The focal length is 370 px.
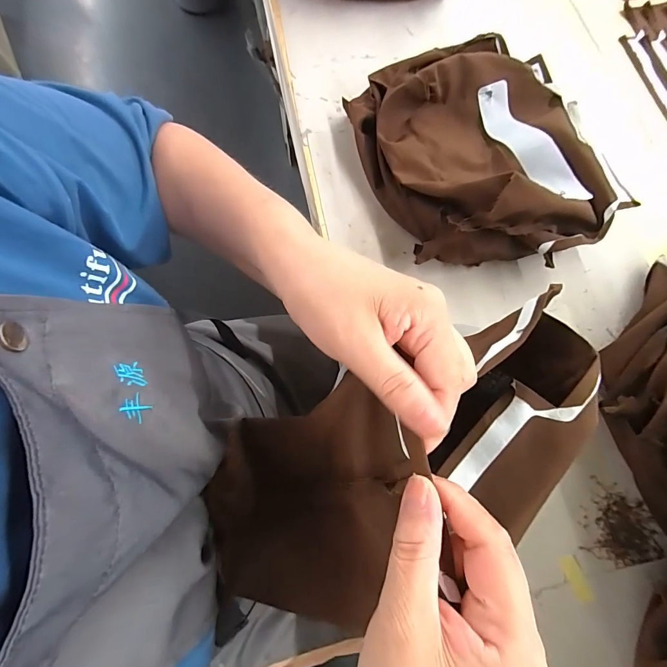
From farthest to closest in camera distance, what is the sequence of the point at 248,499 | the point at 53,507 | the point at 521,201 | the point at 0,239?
the point at 521,201
the point at 248,499
the point at 0,239
the point at 53,507

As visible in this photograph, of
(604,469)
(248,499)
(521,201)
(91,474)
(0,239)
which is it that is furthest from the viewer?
(604,469)

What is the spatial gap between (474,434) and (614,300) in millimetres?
299

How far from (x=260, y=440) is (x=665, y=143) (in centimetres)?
63.1

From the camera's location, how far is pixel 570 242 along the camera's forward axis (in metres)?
0.370

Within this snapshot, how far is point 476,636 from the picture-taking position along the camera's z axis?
14.4cm

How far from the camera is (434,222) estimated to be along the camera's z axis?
1.249 ft

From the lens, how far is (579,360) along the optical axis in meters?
0.264

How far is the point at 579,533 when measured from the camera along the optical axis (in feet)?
1.126

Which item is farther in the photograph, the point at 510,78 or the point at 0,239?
the point at 510,78

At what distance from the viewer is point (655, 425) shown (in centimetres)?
30.0

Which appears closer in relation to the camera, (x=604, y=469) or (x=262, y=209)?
(x=262, y=209)

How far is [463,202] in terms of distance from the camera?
345 millimetres

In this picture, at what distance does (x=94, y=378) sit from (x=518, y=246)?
15.56 inches

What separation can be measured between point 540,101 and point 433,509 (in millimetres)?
493

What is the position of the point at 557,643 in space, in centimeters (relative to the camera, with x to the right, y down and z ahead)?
(19.1, 26.5, 31.6)

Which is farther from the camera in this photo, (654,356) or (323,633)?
(323,633)

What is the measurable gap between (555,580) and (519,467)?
0.576ft

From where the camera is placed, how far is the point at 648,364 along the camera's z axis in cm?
34.7

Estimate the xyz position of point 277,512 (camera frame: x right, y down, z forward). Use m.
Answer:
(-0.036, 0.117, 0.242)

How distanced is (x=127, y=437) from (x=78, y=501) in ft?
0.213

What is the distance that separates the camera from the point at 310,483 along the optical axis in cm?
22.9

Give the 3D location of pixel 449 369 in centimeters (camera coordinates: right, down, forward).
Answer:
(5.5, 1.7, 17.5)
